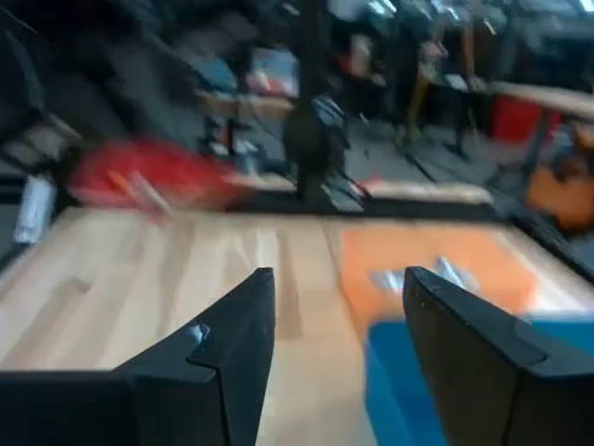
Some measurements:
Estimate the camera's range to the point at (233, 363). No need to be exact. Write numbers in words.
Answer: Sixty-three millimetres
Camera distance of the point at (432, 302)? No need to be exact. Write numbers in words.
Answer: Eighty-nine millimetres
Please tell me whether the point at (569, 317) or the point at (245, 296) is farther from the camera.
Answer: The point at (569, 317)
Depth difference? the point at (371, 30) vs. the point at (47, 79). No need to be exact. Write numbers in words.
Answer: Three thousand one hundred forty-three millimetres
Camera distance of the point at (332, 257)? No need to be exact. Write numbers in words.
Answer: Five hundred forty-one millimetres
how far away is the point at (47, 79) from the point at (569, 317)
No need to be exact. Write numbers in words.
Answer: Four hundred thirty-seven millimetres
